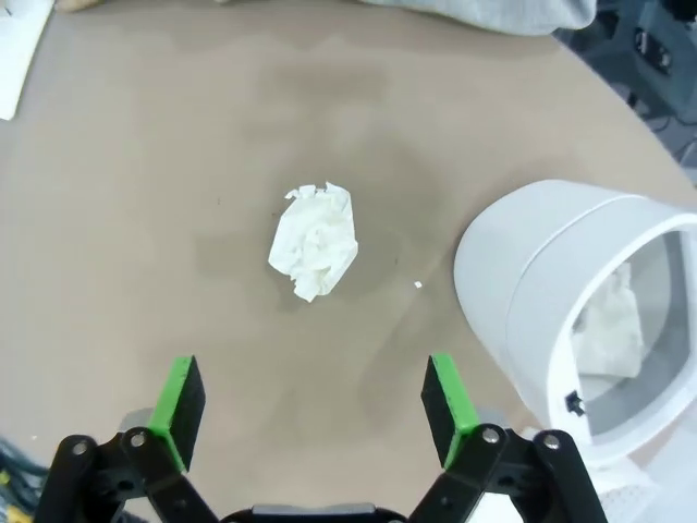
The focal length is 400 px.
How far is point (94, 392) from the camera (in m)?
0.289
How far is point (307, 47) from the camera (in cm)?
22.4
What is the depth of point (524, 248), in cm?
19.4
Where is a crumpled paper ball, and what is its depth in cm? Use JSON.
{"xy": [314, 242], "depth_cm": 23.7}
